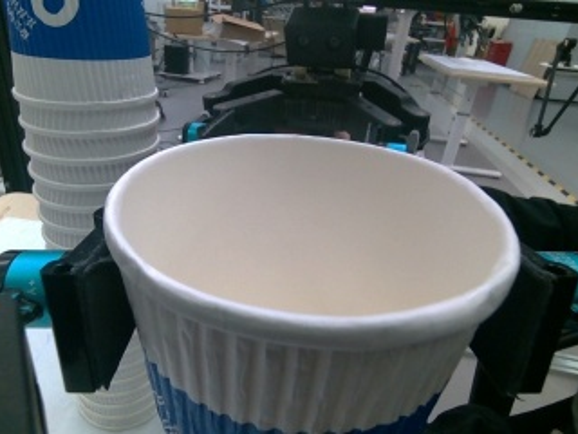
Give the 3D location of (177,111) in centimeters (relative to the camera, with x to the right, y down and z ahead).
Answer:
(-99.8, -94.5, 342.8)

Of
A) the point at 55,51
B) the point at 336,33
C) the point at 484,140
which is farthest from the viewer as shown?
the point at 484,140

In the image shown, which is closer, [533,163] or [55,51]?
[55,51]

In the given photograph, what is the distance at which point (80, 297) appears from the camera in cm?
6.6

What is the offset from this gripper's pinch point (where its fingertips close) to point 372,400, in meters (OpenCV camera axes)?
(0.013, 0.020, -0.054)

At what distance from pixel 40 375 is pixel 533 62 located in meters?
6.700

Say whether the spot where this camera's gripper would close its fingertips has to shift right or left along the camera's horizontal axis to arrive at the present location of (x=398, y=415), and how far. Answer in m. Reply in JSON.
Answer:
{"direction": "right", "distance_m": 0.019}

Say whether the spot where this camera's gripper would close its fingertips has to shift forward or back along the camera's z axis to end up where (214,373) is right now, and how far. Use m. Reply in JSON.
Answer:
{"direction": "back", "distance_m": 0.056}

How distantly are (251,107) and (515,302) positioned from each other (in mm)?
202

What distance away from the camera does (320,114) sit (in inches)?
10.10

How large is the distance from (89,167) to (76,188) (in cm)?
1.5

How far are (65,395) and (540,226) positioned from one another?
458 millimetres

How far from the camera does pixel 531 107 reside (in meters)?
3.986

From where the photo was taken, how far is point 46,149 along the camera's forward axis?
0.656 ft

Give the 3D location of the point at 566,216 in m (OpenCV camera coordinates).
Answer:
(0.260, -0.001, 0.393)

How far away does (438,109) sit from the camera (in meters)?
3.220

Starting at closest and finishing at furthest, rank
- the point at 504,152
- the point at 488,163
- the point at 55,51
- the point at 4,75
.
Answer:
the point at 55,51
the point at 4,75
the point at 488,163
the point at 504,152

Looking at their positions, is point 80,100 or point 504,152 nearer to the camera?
point 80,100

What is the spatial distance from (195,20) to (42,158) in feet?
7.997

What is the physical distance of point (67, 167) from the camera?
0.669 feet

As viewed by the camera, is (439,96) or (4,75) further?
(439,96)

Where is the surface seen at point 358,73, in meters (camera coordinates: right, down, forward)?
(0.044, -0.094, 0.260)

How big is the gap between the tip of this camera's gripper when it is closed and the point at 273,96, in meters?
0.164

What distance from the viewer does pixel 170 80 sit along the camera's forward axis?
4375 millimetres

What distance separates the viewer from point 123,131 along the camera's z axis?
0.207 m

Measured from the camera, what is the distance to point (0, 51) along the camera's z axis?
1.069 m

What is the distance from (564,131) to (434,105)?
3.832ft
